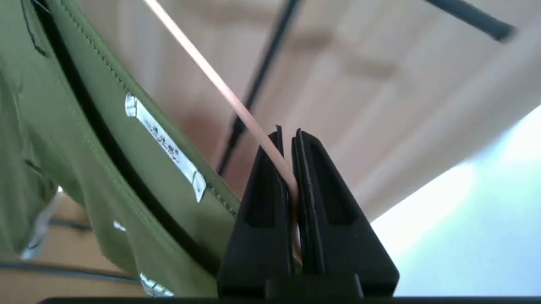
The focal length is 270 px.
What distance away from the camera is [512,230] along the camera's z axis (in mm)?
692

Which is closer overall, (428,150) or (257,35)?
(257,35)

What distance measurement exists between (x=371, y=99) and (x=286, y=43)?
0.954ft

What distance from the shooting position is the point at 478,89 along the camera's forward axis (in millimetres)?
654

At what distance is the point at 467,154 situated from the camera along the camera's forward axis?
79.6 centimetres

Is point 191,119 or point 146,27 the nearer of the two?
point 146,27

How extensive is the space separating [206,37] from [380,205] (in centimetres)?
85.1

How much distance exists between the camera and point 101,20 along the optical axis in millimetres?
581

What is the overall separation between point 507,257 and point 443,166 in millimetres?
282

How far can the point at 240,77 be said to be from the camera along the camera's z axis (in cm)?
68.4

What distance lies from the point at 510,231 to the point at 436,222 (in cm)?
18.6

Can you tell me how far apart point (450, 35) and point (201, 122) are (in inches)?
26.03

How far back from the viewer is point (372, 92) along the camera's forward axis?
73.6 centimetres

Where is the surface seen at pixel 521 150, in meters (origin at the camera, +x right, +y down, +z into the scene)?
(0.642, -0.008, 0.687)

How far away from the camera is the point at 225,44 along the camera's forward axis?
616 mm

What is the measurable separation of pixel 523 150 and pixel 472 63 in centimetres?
27.4

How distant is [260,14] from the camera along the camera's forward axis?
1.854 ft

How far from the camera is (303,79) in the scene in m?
0.715

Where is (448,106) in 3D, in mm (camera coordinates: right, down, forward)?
(464, -122, 701)

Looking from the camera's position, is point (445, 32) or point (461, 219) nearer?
point (445, 32)

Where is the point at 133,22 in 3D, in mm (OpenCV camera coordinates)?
(-287, -279, 574)
